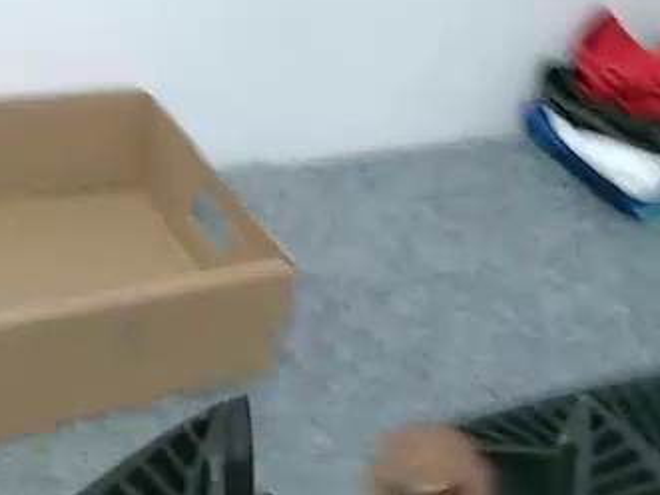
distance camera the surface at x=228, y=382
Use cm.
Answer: approximately 44.4 centimeters
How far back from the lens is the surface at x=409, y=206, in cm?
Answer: approximately 62.6 centimeters
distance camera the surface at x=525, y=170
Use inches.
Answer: approximately 27.8 inches
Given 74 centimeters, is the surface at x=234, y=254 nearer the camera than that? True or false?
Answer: true
